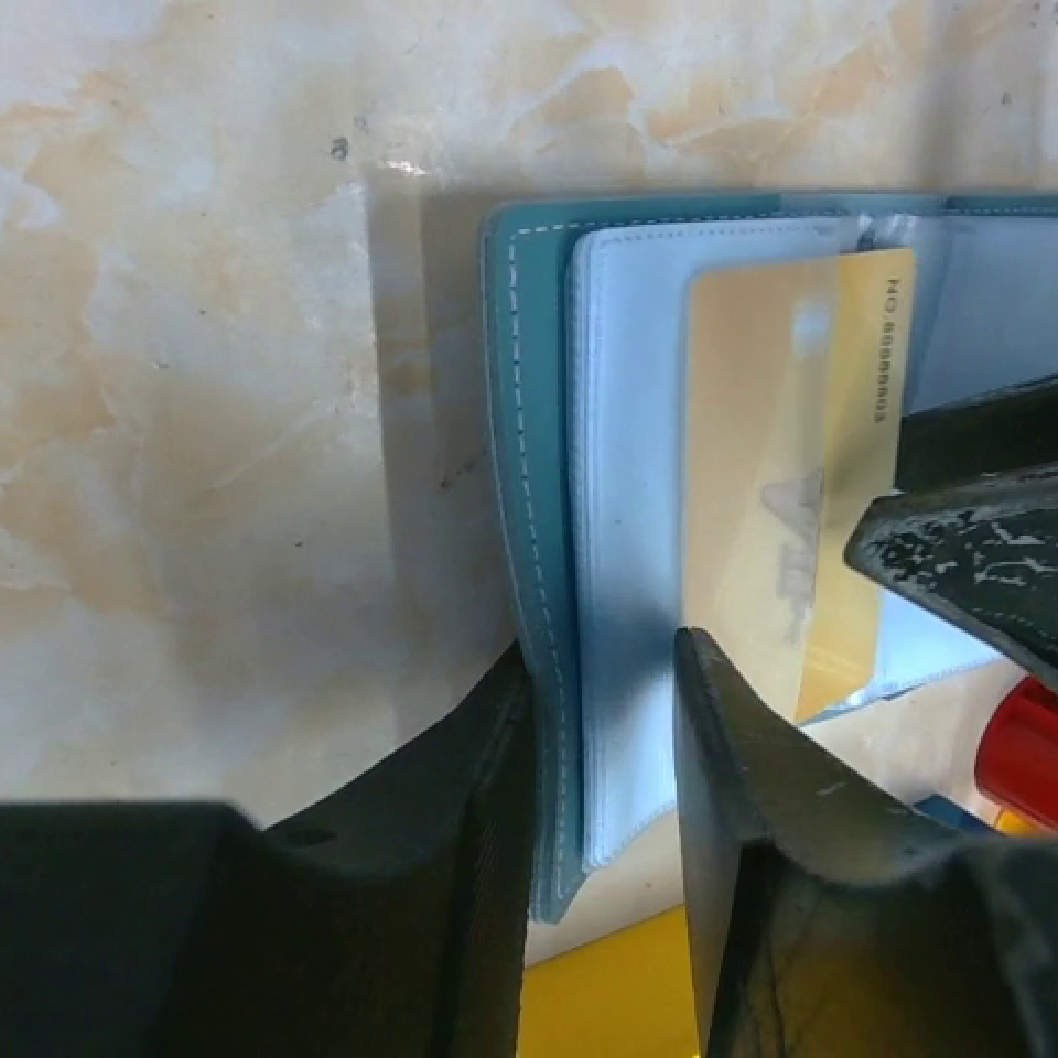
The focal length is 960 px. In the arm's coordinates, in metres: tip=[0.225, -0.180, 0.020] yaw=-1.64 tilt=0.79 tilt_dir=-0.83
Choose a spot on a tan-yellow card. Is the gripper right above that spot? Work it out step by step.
Tan-yellow card: pixel (799, 325)
Spot straight below the gripper: (610, 652)
Gap right in the picture ≈ 0.032 m
Gap up in the picture ≈ 0.049 m
Picture right, in the arm's axes = (cos(yaw), sin(yaw)) = (cos(-1.64), sin(-1.64)) = (-0.069, -0.998)
Picture up, in the arm's axes = (-sin(yaw), cos(yaw)) = (0.998, -0.069)
Move = gap right · picture right + gap up · picture up = 0.032 · (-0.069, -0.998) + 0.049 · (0.998, -0.069) = (0.047, -0.035) m
Goal = tip + move = (0.225, -0.180) + (0.047, -0.035) = (0.272, -0.215) m
Distance to move = √(0.047² + (-0.035)²) = 0.059 m
Lined up (within 0.02 m)? 0.059 ≥ 0.02, so no
